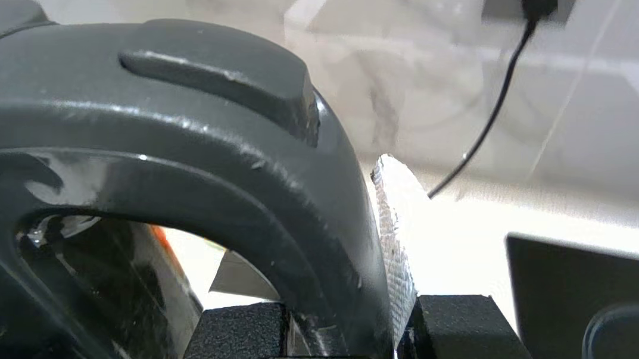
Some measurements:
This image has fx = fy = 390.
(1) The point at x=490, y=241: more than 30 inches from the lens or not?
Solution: No.
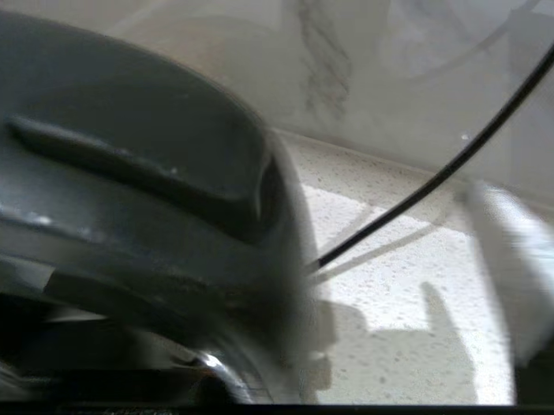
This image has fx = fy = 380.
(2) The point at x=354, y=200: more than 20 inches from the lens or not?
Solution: No.
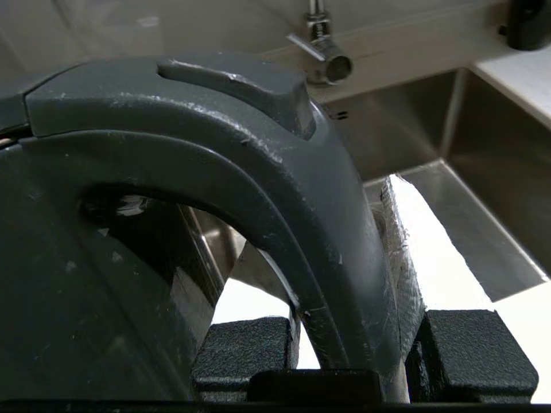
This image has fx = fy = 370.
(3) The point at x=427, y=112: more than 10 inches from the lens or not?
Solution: Yes.
